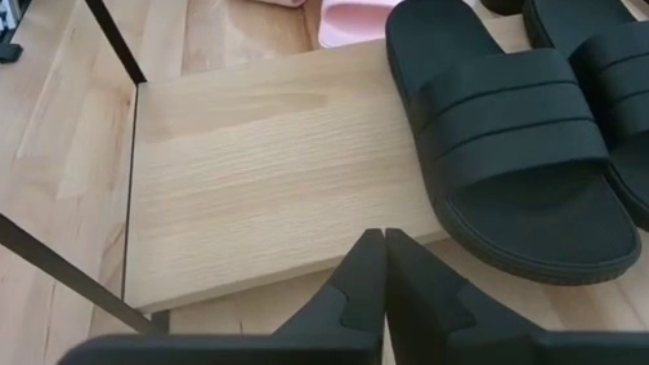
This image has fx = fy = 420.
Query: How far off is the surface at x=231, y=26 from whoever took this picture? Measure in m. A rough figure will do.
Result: I'd say 0.47 metres.
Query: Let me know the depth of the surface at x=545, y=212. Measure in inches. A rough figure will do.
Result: Roughly 9 inches from the viewpoint.
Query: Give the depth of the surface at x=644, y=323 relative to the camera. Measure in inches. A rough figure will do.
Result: Approximately 10 inches.
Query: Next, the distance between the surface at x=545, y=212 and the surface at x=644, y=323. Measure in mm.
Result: Around 105 millimetres, point to point.
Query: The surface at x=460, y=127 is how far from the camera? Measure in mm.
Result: Somewhere near 232 millimetres.
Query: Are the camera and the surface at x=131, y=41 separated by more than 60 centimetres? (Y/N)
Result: N
